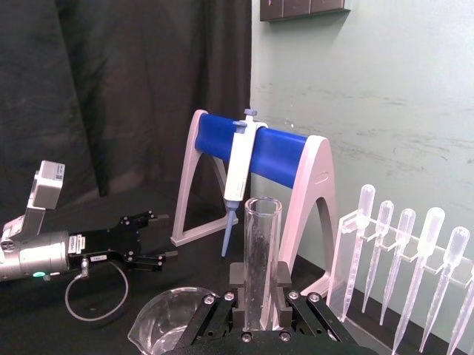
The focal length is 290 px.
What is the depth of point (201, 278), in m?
0.534
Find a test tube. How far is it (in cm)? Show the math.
Location: (269, 242)
Endpoints: (243, 263), (277, 264)
Size in pixels = √((277 − 243)² + (264 − 263)²) = 34 px
Real size ≈ 1.5 cm
Depth = focal length × real size / size in pixels = 290 × 1.5 / 34 = 12.8 cm
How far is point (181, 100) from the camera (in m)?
0.863
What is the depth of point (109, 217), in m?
0.730
